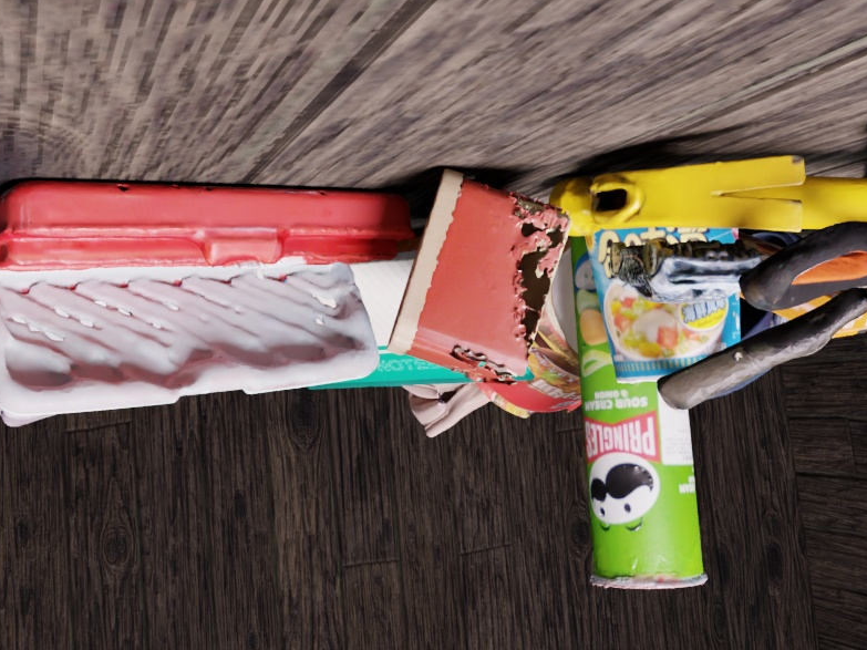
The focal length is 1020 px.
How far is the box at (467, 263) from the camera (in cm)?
52.5
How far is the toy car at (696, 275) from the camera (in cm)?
48.1
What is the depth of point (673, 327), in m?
0.54
